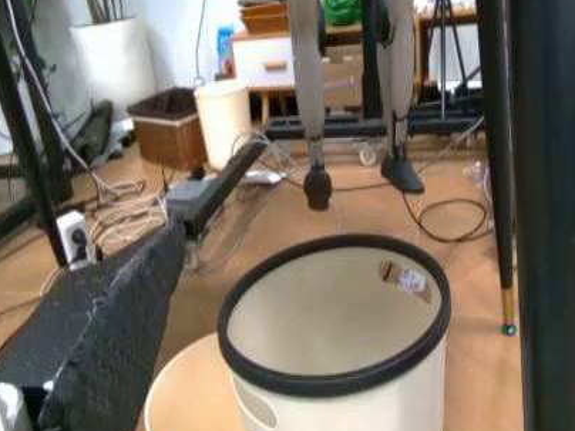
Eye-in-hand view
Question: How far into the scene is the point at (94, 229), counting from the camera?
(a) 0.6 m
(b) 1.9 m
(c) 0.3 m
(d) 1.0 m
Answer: (b)

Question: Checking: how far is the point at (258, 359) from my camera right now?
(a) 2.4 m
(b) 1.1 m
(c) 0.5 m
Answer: (c)

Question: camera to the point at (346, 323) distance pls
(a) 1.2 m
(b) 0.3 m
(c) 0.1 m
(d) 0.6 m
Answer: (d)

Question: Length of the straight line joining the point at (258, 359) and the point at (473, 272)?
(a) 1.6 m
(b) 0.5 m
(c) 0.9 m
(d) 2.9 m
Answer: (c)

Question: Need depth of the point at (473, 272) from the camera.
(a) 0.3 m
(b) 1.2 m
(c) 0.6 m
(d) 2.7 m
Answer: (b)

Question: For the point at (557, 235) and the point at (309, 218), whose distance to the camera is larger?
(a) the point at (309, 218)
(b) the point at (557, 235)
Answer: (a)

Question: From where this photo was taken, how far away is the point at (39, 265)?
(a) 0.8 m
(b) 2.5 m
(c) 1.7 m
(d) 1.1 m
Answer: (c)

